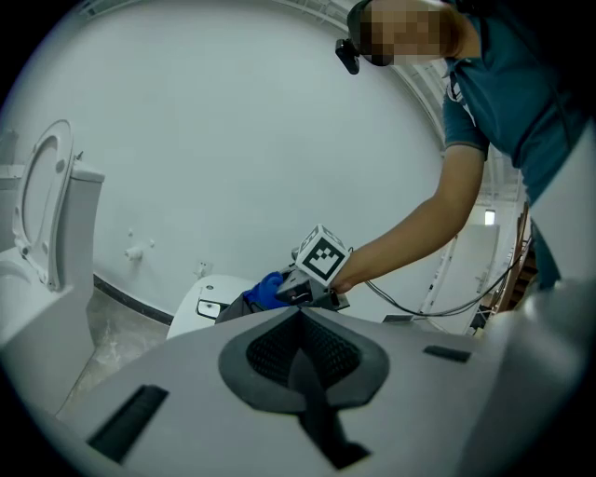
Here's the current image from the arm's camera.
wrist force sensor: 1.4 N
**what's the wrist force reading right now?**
The wrist force sensor reads 1.4 N.

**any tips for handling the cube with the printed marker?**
Hold it by the edges or its mount so the printed pattern stays clean and visible.

**How far is it from the spot at (313, 169) over to the spot at (426, 183), in mm? Digits only.**
1302

**What is the true 3D distance from the point located at (265, 292) to the spot at (349, 161), in mm? Digits only.**
843

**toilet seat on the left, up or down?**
Up

**how much farther is the spot at (313, 169) compared to the point located at (265, 292)
Report lengths in mm. Digits only.**
445

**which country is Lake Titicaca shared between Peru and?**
Bolivia

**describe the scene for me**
A fisheye view of a plain room with pale walls and a toilet on the left. A person in a teal shirt is leaning in from the right, reaching toward a device with a black and white marker cube on it. A cable runs off to the right, and a blue item sits next to the device.

